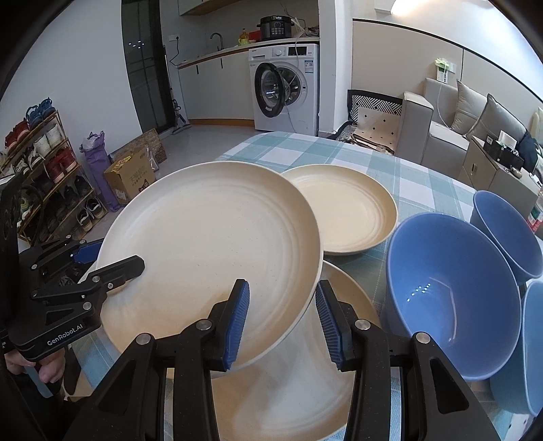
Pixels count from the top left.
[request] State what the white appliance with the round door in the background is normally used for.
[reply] It is normally used for washing clothes.
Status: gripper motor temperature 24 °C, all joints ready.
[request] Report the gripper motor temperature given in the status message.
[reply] 24 °C
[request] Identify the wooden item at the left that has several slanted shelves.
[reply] It is a rack holding shoes.
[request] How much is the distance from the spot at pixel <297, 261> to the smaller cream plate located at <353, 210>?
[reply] 7.4 inches
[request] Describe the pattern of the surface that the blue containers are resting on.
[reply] They are on a table with a blue and white checked covering.
